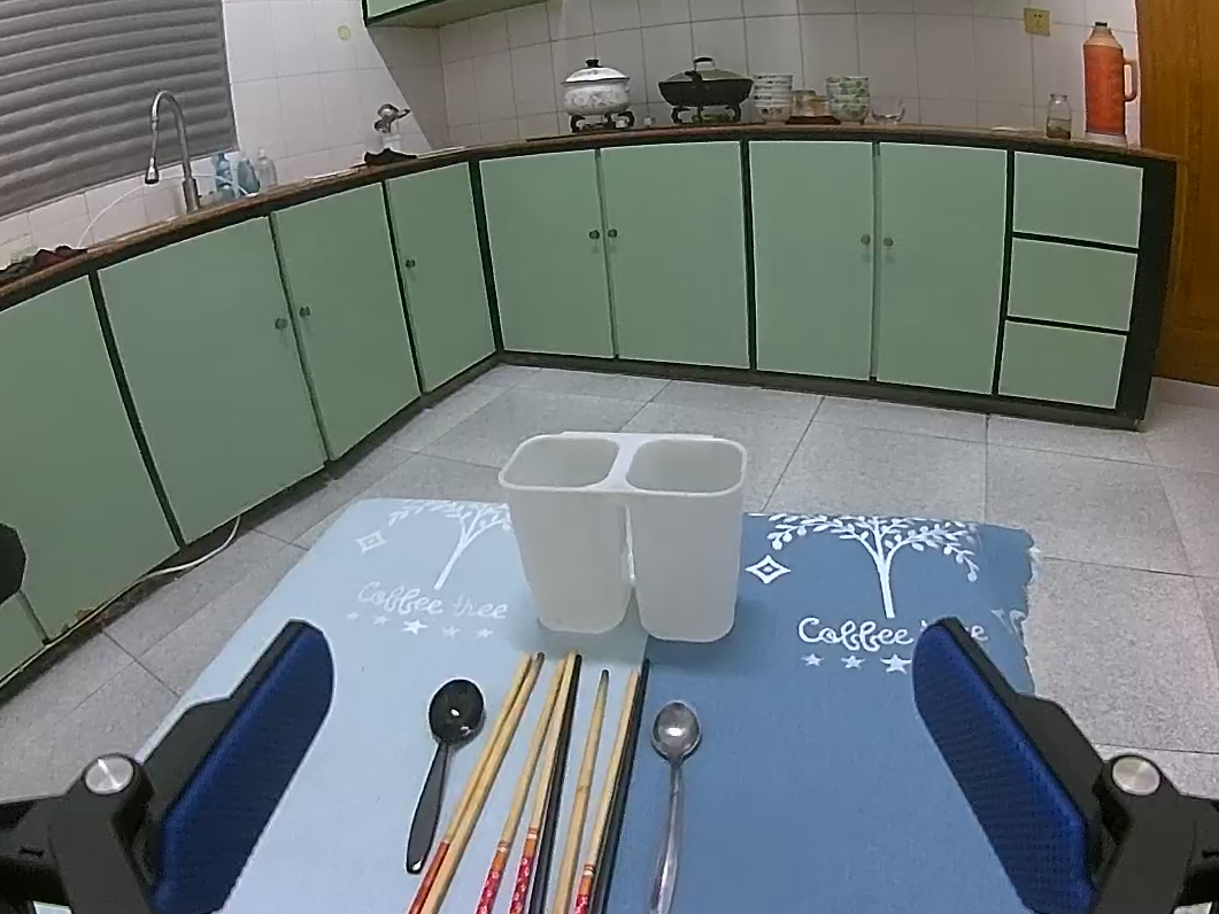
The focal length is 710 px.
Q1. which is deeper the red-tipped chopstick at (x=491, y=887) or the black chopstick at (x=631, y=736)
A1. The black chopstick.

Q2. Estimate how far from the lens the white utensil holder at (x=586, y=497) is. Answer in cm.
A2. Around 42.0 centimeters.

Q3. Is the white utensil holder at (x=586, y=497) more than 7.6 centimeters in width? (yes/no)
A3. Yes.

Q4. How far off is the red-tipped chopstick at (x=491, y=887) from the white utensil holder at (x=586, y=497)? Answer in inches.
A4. Around 9.1 inches.

